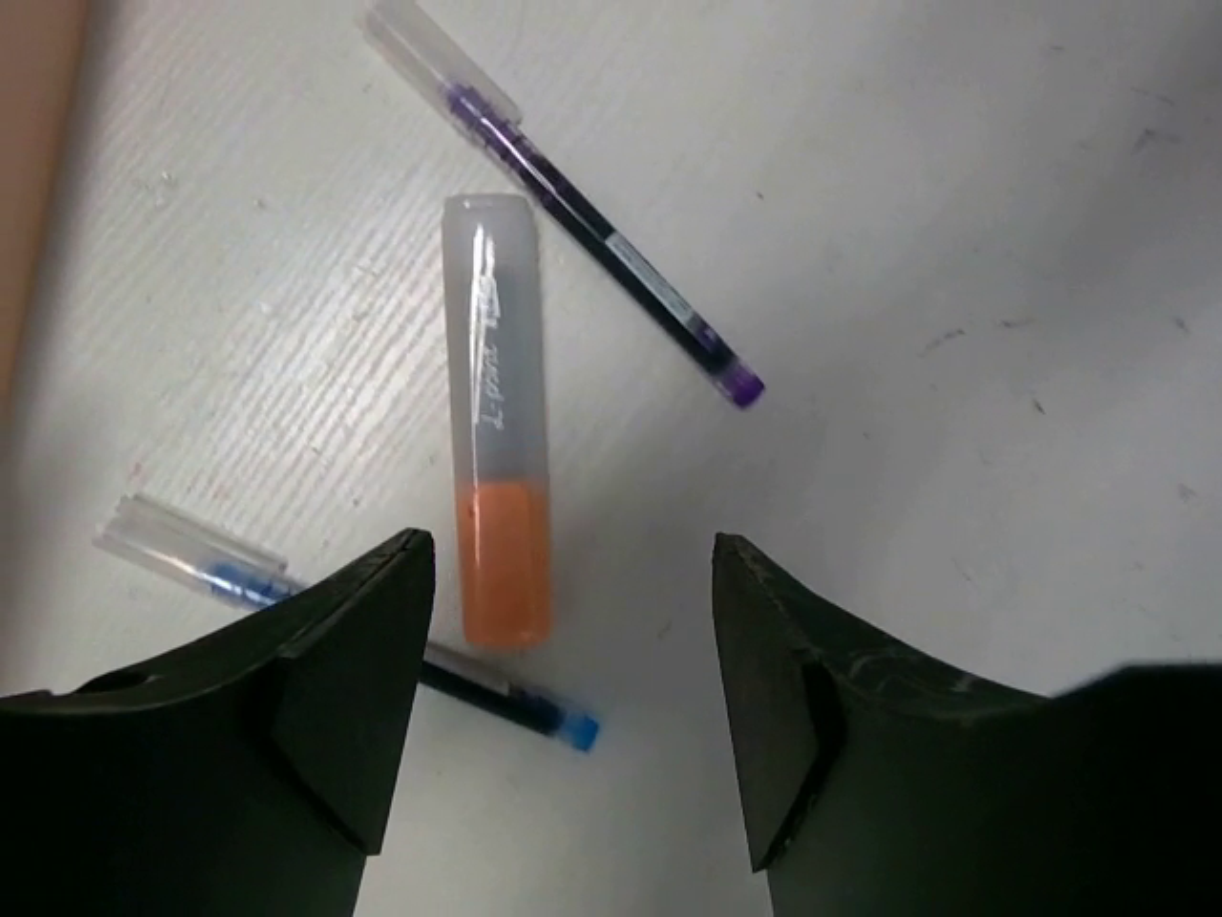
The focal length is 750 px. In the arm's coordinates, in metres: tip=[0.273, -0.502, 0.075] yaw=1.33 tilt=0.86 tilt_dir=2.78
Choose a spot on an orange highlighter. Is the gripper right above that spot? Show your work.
Orange highlighter: at (489, 239)
Going straight down, the gripper lands at: (551, 521)
Offset right in the image ≈ -0.016 m
Offset up in the image ≈ 0.071 m
Image right, in the arm's axes = (cos(yaw), sin(yaw)) = (cos(1.33), sin(1.33)) = (0.238, 0.971)
Image up, in the arm's axes = (-sin(yaw), cos(yaw)) = (-0.971, 0.238)
Move = offset right · image right + offset up · image up = -0.016 · (0.238, 0.971) + 0.071 · (-0.971, 0.238) = (-0.073, 0.001) m
Target = tip + move = (0.273, -0.502) + (-0.073, 0.001) = (0.200, -0.501) m
Distance to move = √((-0.073)² + 0.001²) = 0.073 m
Lined up (within 0.02 m)? 0.073 ≥ 0.02, so no
